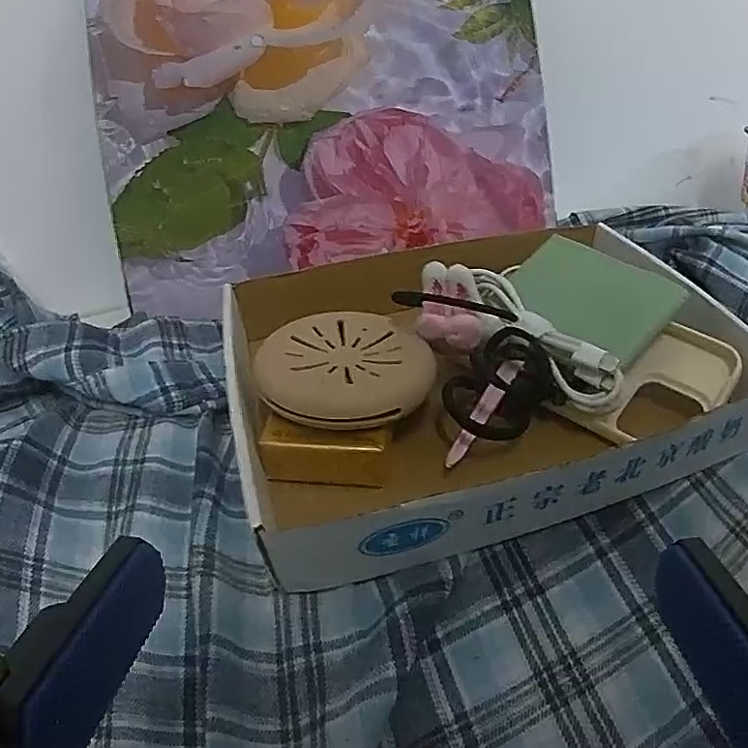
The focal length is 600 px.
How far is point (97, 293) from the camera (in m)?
0.412
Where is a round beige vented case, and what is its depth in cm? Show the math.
Location: (344, 366)
Edges: (252, 371), (436, 371)
Size in the image = 436 - 252 = 184 px
True size ~ 7.9 cm
Depth = focal length * true size / size in the image = 600 * 7.9 / 184 = 25.8 cm
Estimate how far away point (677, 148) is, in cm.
50.5
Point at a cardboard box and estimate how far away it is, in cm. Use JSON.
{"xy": [509, 521], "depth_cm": 20.7}
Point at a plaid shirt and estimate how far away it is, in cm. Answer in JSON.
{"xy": [509, 733], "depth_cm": 15.5}
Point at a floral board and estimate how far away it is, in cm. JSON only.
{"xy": [315, 85], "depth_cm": 34.0}
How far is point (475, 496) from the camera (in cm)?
19.3
